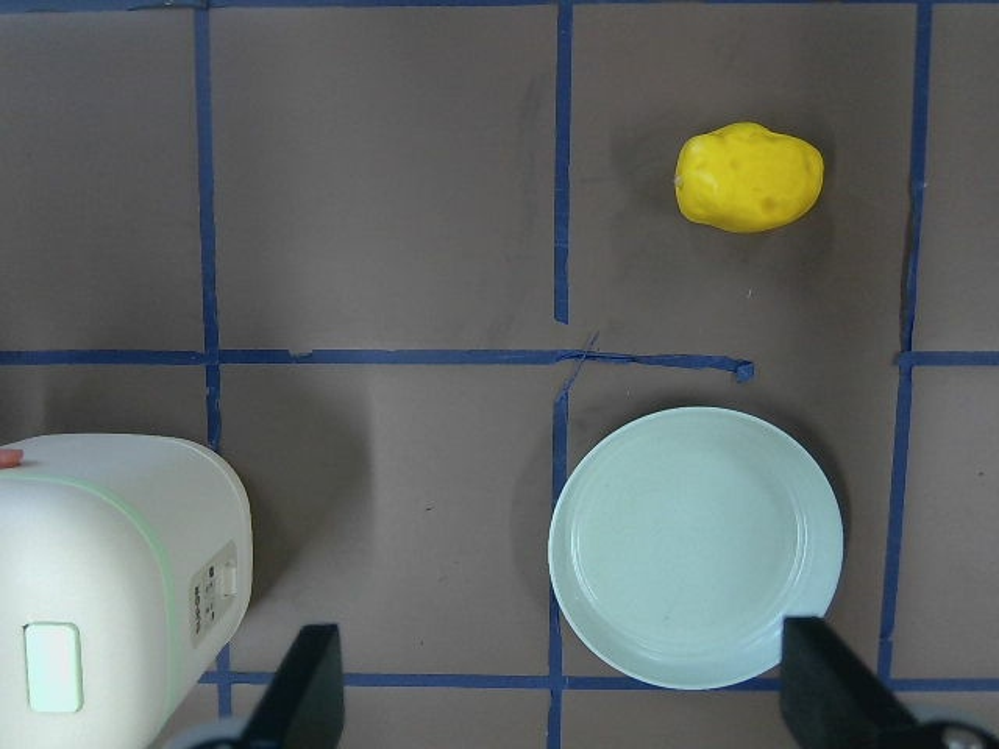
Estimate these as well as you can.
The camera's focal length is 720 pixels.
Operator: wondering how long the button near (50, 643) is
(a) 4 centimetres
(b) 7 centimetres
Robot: a
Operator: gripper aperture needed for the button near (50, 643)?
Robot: 3 centimetres
